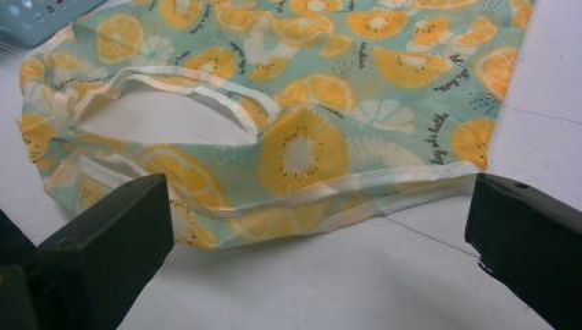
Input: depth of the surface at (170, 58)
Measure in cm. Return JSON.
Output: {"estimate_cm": 25.1}
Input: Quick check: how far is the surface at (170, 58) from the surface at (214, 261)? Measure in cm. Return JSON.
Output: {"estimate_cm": 18.3}
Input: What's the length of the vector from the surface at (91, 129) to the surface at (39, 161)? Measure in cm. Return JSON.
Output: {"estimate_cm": 5.7}
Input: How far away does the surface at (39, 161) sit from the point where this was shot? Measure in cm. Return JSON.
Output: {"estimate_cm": 17.9}
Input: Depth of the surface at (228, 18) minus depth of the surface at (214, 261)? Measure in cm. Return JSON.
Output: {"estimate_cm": 9.6}
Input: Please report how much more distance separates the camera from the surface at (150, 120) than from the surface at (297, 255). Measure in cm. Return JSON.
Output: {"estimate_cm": 8.1}
